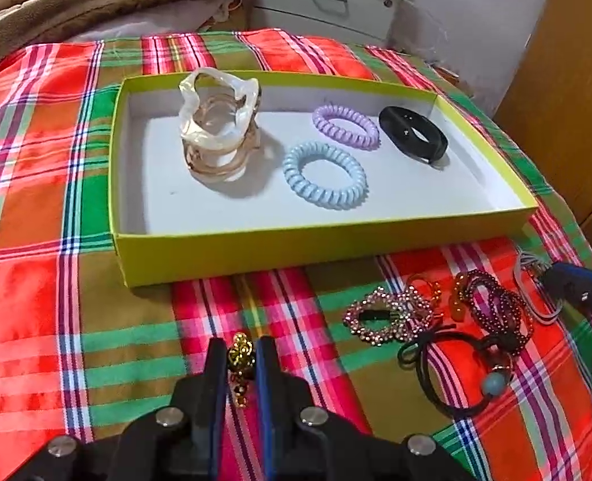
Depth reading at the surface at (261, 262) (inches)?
About 6.2 inches.
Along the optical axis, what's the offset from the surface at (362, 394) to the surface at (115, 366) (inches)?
About -0.8 inches.
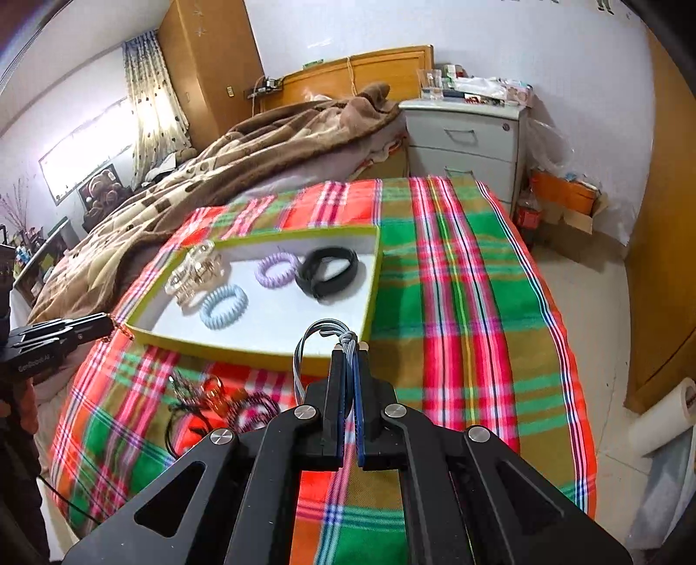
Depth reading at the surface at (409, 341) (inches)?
About 7.9 inches.
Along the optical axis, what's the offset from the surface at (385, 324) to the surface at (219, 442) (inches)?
About -6.0 inches.
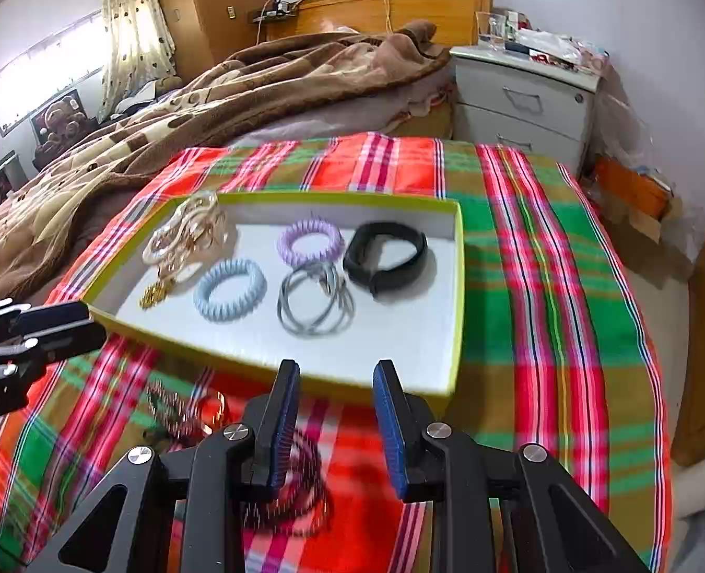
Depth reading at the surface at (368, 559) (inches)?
About 4.3 inches.
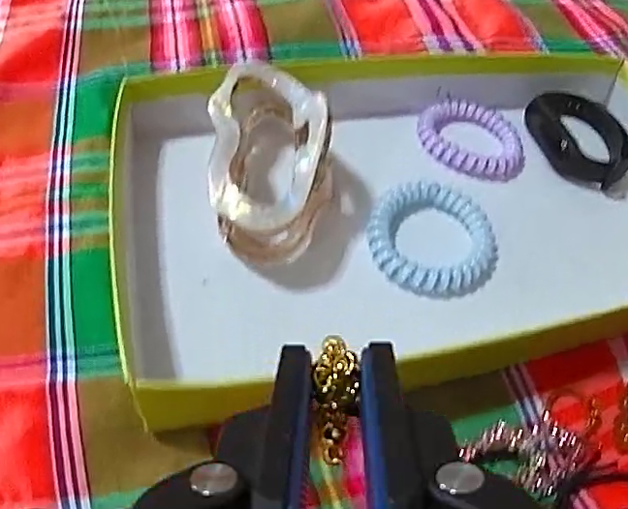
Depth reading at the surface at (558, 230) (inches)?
About 10.1 inches.
